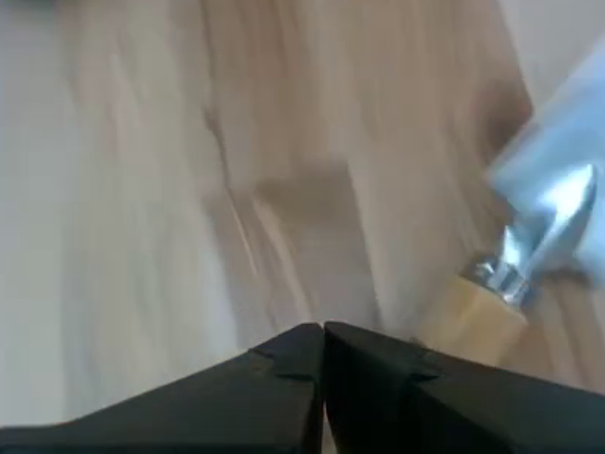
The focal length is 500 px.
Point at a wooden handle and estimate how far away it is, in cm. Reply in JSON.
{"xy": [474, 325], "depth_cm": 10.0}
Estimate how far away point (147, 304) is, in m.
0.13
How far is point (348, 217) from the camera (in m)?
0.12
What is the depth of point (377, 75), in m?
0.13
